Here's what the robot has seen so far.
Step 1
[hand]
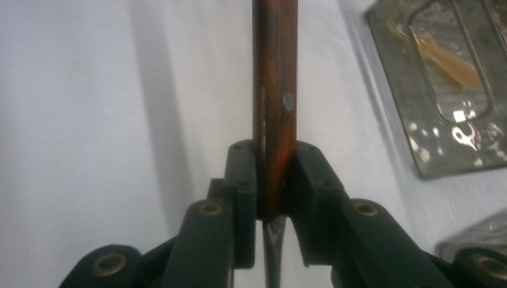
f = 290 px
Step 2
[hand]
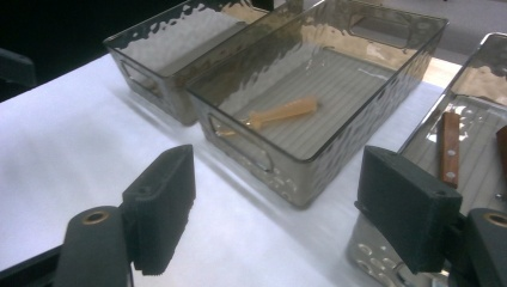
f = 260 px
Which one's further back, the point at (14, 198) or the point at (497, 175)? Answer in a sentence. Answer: The more distant is the point at (14, 198).
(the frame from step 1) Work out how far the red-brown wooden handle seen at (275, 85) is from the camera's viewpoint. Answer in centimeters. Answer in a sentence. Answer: It's 8 centimetres away.
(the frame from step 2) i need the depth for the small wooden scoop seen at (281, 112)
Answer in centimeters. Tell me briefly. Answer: Maybe 31 centimetres.
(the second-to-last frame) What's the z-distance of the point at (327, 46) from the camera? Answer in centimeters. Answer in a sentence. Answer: That's 21 centimetres.
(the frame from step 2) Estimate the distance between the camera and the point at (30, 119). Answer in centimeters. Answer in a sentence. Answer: I'd say 38 centimetres.
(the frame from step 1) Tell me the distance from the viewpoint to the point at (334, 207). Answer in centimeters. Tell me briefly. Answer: Roughly 7 centimetres.
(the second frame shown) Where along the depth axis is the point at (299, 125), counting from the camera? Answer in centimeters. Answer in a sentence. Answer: The camera is 31 centimetres from the point at (299, 125).
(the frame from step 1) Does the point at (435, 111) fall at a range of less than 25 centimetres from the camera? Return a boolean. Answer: True
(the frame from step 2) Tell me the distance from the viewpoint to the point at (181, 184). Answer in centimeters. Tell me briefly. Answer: 8 centimetres, roughly.
